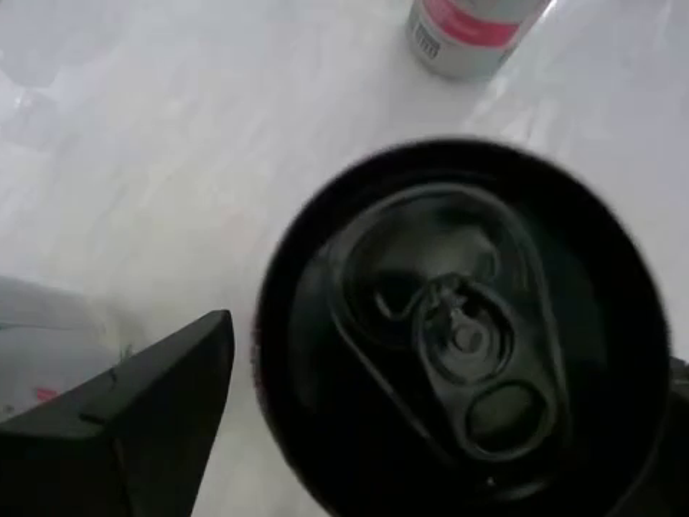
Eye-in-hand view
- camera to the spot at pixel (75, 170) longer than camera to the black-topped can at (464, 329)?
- Yes
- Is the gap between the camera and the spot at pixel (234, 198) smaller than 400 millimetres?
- Yes
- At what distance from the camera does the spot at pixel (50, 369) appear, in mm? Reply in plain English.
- Relative to the camera, the spot at pixel (50, 369) sits at a depth of 123 millimetres.
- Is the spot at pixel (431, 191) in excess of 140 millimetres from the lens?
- No
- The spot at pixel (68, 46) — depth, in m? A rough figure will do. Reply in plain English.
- From the lens, the spot at pixel (68, 46) is about 0.23 metres away.
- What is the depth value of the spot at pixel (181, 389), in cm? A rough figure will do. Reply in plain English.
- The range from the camera to the spot at pixel (181, 389) is 7 centimetres.
